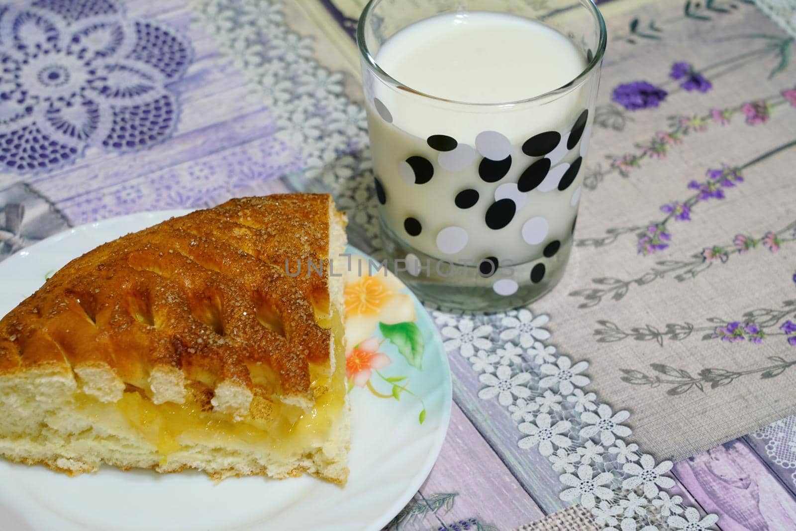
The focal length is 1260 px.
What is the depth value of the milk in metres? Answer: approx. 0.361 m
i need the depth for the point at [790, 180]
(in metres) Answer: approx. 0.455 m
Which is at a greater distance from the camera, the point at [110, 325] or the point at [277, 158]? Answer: the point at [277, 158]
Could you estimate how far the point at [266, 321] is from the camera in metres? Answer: approx. 0.361 m
